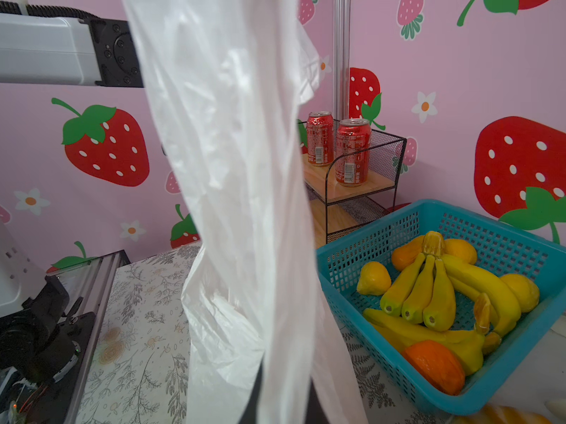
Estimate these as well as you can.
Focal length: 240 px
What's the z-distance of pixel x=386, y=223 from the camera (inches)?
19.2 inches
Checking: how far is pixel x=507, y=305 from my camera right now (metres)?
0.351 metres
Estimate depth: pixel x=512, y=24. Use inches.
14.3 inches
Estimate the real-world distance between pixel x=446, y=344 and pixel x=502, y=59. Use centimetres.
43.4 centimetres
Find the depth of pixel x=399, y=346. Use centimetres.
34.6 centimetres
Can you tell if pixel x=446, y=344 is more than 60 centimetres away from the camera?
No
